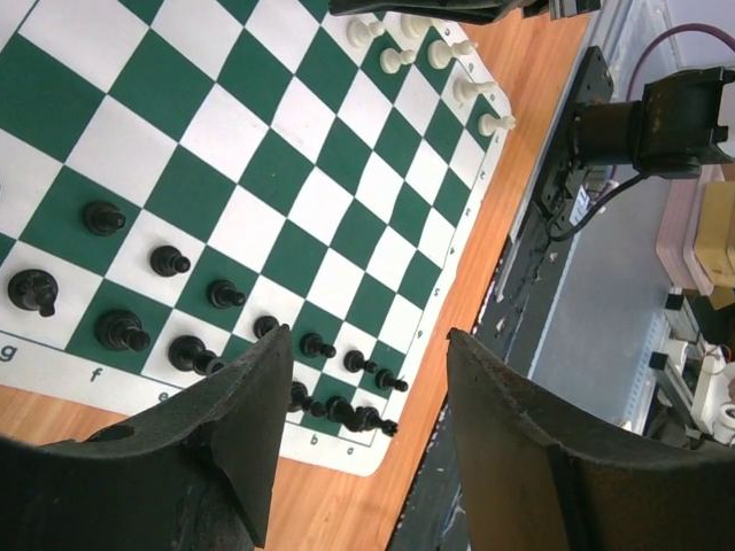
[INFO] point [208, 292] depth value: 26.6 cm.
[INFO] point [696, 59] distance from viewpoint: 72.6 cm.
[INFO] distance camera to point [487, 124]: 41.3 cm.
